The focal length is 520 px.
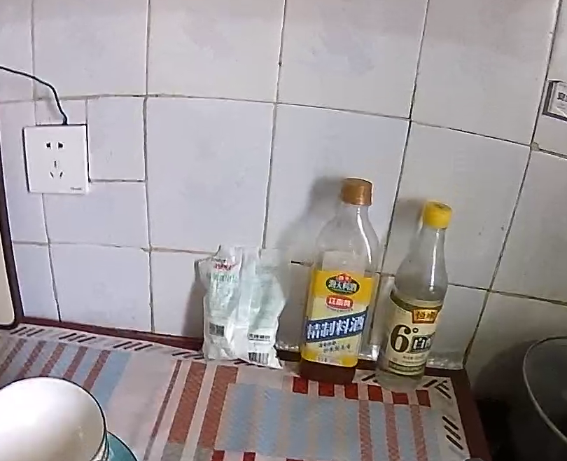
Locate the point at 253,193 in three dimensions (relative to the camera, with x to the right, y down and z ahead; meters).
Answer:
(-0.035, -0.044, 0.622)

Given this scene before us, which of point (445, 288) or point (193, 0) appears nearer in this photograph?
point (193, 0)

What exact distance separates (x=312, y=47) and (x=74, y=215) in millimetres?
364

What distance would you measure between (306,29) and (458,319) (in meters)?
0.417

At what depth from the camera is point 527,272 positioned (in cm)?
63.0

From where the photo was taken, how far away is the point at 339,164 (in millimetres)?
598

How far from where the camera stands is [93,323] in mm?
715

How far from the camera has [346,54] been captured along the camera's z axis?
546 mm

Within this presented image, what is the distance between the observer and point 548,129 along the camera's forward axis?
553 millimetres

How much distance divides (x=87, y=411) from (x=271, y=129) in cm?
35.8

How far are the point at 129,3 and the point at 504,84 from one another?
0.422 m

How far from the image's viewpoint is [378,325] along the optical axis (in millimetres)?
672

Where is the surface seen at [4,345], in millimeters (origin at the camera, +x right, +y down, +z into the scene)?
(-396, 144, 649)

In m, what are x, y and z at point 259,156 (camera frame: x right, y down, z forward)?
(-0.028, -0.086, 0.602)

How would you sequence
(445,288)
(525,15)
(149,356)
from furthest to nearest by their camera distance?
(149,356)
(445,288)
(525,15)

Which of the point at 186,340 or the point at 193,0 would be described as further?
the point at 186,340

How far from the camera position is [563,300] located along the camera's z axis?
640 mm

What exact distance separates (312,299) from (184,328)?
21.1 centimetres

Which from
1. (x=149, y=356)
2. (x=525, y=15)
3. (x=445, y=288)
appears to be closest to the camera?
(x=525, y=15)

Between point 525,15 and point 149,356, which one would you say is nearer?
point 525,15

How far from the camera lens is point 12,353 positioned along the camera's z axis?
63.5 centimetres

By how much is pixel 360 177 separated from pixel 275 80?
149 millimetres

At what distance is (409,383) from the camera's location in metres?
0.637
